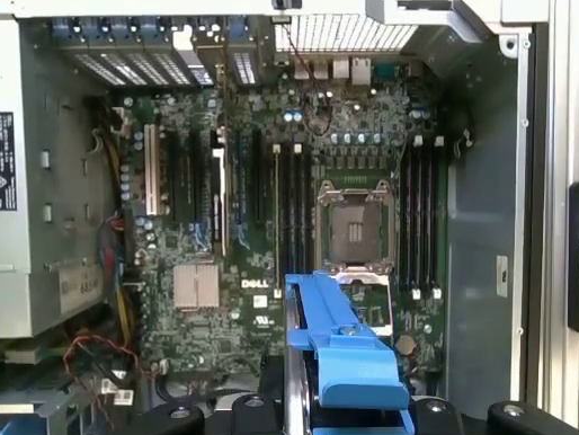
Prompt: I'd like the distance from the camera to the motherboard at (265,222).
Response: 0.438m

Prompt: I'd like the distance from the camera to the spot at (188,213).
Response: 0.437m

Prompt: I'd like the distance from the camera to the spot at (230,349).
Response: 0.444m

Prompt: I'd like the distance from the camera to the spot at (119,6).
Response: 0.281m

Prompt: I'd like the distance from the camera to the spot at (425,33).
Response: 0.325m

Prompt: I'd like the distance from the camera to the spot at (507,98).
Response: 0.311m

